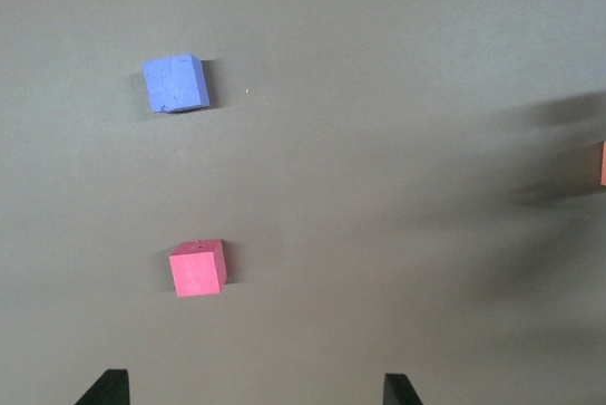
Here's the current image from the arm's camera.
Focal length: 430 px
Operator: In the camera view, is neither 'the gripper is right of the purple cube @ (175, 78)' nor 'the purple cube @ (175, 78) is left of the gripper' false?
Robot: Yes.
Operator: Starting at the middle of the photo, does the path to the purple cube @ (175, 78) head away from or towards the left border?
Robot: Towards.
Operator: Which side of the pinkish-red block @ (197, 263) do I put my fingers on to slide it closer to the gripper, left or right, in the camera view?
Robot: Left.
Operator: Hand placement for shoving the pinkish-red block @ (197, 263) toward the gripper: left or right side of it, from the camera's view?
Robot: Left.
